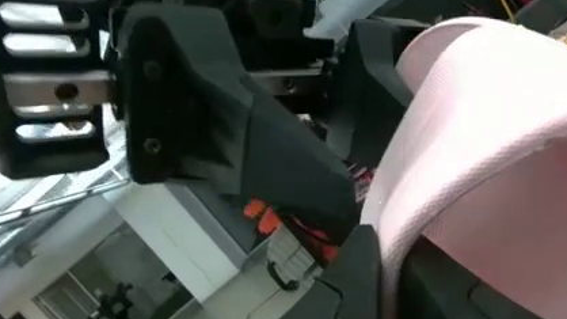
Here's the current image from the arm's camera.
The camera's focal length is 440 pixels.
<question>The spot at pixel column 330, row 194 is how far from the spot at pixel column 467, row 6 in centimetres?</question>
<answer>512.0</answer>
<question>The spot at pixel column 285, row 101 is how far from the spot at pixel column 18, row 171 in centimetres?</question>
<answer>9.5</answer>
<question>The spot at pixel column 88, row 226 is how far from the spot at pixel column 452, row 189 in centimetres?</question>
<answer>513.7</answer>
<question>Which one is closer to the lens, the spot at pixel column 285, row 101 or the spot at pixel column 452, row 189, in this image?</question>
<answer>spot at pixel column 452, row 189</answer>
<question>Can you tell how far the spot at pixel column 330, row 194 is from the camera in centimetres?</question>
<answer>11.4</answer>
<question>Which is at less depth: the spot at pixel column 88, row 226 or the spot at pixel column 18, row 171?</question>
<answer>spot at pixel column 18, row 171</answer>
